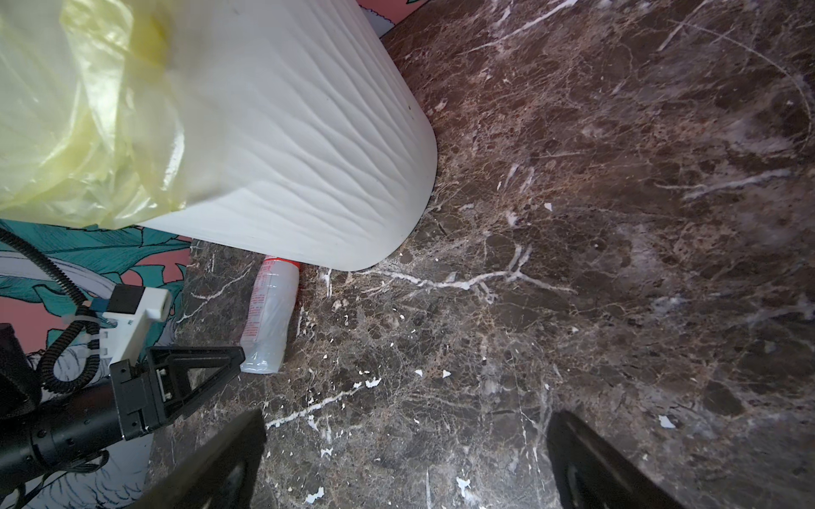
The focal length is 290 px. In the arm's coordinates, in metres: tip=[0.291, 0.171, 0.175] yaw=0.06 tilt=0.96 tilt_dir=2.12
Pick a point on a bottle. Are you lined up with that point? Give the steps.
Bottle: pixel (276, 281)
Where the gripper would land, going straight down: (523, 395)
Gap right in the image ≈ -0.272 m
Gap up in the image ≈ 0.115 m
Image right, in the arm's axes = (cos(yaw), sin(yaw)) = (cos(0.06), sin(0.06)) = (0.998, 0.060)
Image up, in the arm's axes = (-sin(yaw), cos(yaw)) = (-0.060, 0.998)
Move = gap right * image right + gap up * image up = -0.272 * (0.998, 0.060) + 0.115 * (-0.060, 0.998) = (-0.278, 0.098) m
Target = tip + move = (0.291, 0.171) + (-0.278, 0.098) = (0.013, 0.269) m
Distance to move = sqrt((-0.278)^2 + 0.098^2) = 0.295 m
Lined up (within 0.02 m)? 0.295 >= 0.02, so no
